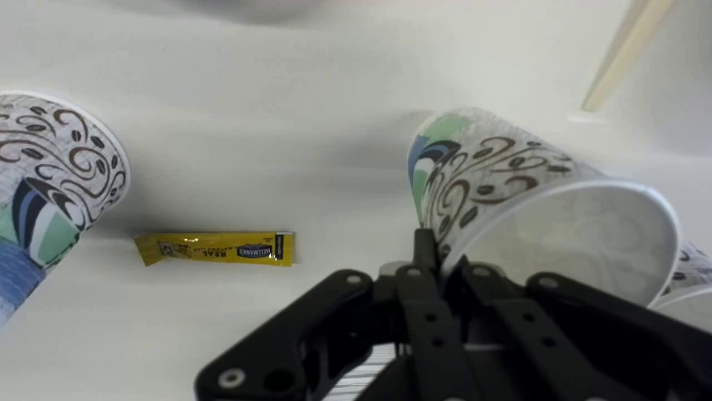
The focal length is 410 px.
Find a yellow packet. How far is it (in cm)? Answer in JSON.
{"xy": [260, 248], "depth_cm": 30.2}
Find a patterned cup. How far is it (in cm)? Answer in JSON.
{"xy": [518, 202], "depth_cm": 13.4}
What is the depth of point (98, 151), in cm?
23.6
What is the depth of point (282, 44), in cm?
22.0
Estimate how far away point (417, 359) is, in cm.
8.3
